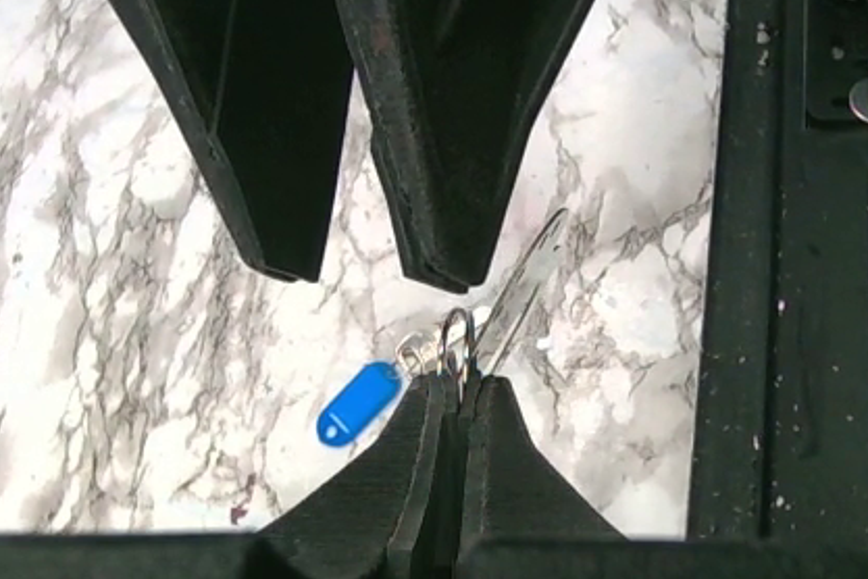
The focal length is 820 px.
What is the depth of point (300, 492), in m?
0.387
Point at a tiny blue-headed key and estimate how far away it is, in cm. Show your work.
Position in the image: (377, 382)
Edge pixels: (322, 441), (395, 367)
Apparent span = sqrt((395 - 322)^2 + (441 - 367)^2) = 104 px
Actual span ≈ 5.0 cm
Depth = focal length * actual span / apparent span = 820 * 5.0 / 104 = 39.4 cm
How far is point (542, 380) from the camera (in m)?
0.381
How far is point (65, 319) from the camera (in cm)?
47.2
